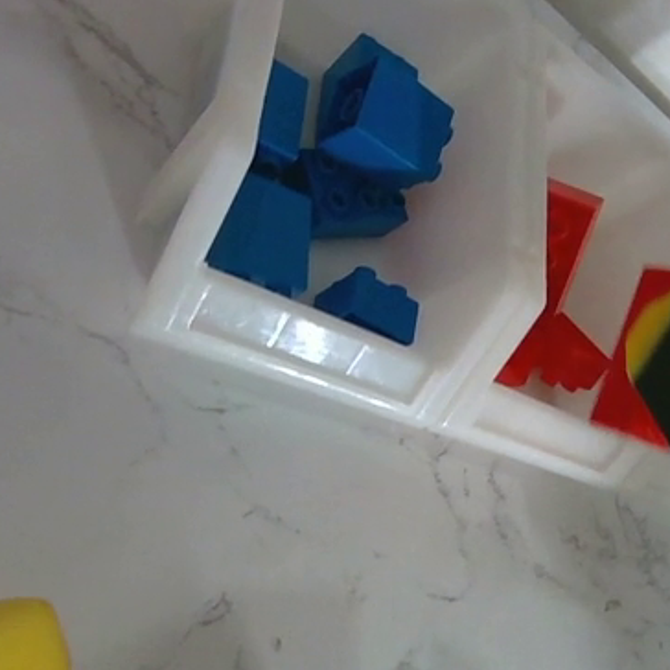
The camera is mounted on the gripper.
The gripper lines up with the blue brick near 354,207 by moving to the left.
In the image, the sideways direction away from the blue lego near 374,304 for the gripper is right.
